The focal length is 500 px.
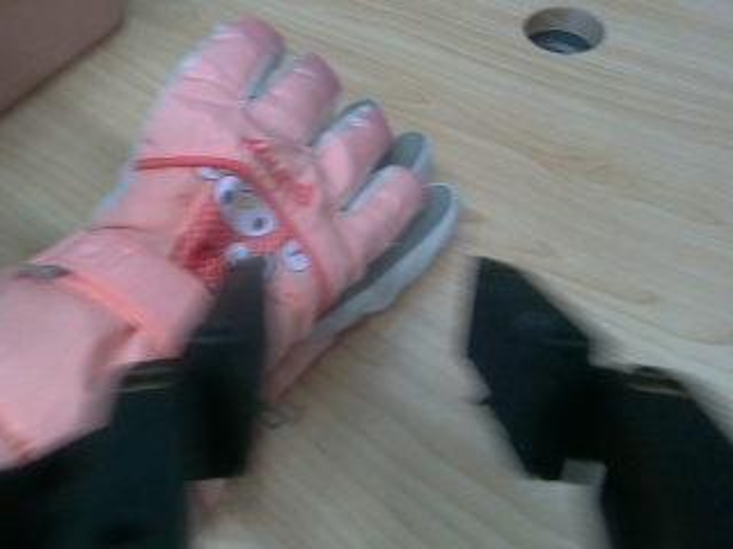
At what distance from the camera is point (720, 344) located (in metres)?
0.224

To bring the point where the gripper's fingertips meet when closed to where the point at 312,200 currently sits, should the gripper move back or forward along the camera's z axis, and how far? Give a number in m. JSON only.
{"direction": "forward", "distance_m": 0.064}

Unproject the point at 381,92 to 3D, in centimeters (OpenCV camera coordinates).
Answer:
(0.9, -11.2, 30.9)

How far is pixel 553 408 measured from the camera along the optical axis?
0.250 ft

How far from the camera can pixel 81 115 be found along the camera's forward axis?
306 millimetres

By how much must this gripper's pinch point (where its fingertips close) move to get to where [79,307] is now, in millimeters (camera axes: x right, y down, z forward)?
(-76, 1, 15)

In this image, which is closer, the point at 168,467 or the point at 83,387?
the point at 168,467

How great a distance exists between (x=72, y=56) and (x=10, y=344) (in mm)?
293

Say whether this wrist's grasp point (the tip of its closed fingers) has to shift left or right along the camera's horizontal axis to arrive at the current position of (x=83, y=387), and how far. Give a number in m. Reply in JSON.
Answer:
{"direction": "left", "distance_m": 0.058}

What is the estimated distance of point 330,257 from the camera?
0.174 metres

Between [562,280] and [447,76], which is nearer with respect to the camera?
[562,280]

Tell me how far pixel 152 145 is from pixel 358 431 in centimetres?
13.6

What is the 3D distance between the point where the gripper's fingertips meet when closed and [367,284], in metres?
0.098

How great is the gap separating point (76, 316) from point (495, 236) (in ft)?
0.628

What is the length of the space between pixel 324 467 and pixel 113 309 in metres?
0.110

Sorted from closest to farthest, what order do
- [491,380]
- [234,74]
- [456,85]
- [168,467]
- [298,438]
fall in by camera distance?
[168,467], [491,380], [234,74], [298,438], [456,85]

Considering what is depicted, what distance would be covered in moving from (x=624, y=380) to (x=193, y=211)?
13.0 cm

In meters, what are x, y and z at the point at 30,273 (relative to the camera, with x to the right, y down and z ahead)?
(-0.092, 0.000, 0.128)

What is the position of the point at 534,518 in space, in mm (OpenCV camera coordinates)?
(62, 90, 189)

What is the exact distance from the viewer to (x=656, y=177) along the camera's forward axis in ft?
0.885

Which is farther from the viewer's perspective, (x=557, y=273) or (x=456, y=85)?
(x=456, y=85)

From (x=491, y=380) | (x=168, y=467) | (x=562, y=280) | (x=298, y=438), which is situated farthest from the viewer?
(x=562, y=280)

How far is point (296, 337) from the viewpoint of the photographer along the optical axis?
170mm

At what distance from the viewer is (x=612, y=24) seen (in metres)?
0.335

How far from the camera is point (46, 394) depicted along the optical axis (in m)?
0.097

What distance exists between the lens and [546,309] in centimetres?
8.2

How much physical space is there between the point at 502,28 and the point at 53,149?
29.9 centimetres
